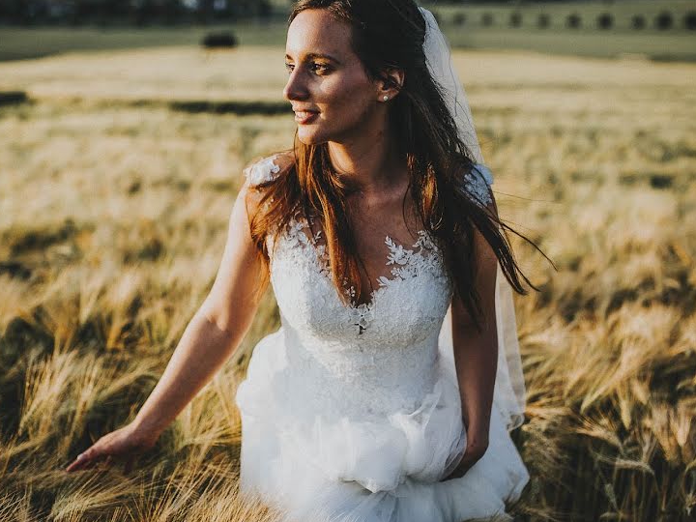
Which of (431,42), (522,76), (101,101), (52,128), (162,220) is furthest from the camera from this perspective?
(522,76)

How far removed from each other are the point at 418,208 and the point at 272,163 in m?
0.45

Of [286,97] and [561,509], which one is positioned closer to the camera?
[286,97]

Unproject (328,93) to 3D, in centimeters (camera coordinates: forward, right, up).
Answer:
(152, -5, 42)

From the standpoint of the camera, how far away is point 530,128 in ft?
39.2

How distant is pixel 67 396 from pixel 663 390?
7.80 ft

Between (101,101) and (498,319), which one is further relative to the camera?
(101,101)

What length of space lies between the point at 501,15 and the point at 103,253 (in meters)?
50.6

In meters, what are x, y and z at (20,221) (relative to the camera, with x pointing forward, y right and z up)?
(4.47, -2.42, 0.29)

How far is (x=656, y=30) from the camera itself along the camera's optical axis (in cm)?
4276

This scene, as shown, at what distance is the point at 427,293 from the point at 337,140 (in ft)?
1.58

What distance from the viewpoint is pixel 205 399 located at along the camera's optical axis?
2.04 m

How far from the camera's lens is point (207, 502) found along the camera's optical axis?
1588mm

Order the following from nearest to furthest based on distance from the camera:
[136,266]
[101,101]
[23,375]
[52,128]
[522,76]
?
[23,375] < [136,266] < [52,128] < [101,101] < [522,76]

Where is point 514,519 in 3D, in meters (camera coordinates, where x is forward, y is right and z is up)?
(1.95, 0.54, -0.84)

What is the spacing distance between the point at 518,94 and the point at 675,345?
1762 cm

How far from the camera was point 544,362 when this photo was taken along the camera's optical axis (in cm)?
258

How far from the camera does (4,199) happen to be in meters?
5.17

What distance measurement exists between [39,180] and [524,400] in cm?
574

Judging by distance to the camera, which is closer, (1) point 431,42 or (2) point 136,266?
(1) point 431,42

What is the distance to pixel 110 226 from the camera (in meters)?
4.47

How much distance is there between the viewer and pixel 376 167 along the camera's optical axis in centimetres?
175

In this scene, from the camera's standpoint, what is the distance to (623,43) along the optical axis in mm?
37731
